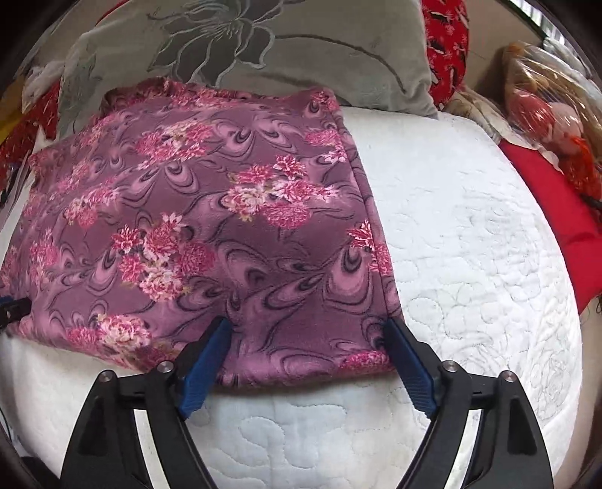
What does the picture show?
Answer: A black gripper with blue pads holds the edge of a purple floral cloth lying on a white quilted surface, with a grey flower-patterned cushion behind it.
what depth is the surface at (422, 107) at
Answer: 0.242 m
how far away is the purple garment at pixel (211, 229) from the camera in this shot
Answer: 0.124 m
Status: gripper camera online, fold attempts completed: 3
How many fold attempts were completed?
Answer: The status says 3 fold attempts were completed.
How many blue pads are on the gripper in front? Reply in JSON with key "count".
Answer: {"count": 2}
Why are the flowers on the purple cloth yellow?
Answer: They're pink, not yellow.
